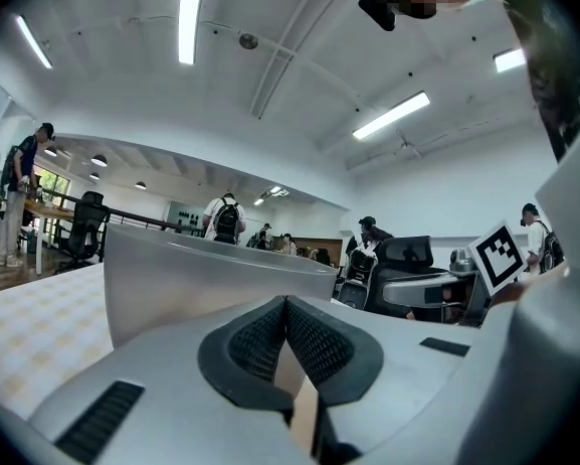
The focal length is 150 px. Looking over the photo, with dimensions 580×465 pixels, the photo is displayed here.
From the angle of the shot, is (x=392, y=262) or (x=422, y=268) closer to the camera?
(x=422, y=268)

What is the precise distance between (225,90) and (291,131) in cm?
173.7

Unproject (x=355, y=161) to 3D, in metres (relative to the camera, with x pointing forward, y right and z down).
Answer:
(3.749, 1.800, -1.917)

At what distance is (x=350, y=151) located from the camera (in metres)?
3.509

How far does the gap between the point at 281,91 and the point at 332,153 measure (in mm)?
2098

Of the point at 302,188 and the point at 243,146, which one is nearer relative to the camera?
the point at 243,146

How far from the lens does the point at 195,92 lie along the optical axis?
2127 mm

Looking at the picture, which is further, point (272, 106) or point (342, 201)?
point (342, 201)

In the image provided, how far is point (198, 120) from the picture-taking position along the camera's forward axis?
2295mm

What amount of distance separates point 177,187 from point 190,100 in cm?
307.9

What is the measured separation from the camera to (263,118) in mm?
2887

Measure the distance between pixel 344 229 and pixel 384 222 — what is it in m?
1.232

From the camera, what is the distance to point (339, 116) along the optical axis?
262.3cm

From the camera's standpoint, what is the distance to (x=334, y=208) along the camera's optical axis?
4.817 m

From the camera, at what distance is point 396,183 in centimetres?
312.6

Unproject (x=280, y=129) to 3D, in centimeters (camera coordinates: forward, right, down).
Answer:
(310.7, -19.7, -240.0)

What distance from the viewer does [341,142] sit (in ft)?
10.338
